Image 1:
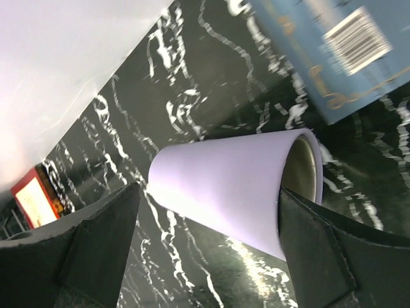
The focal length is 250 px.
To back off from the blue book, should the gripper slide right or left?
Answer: left
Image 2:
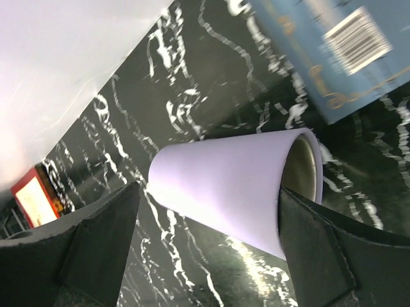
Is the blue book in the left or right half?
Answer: right
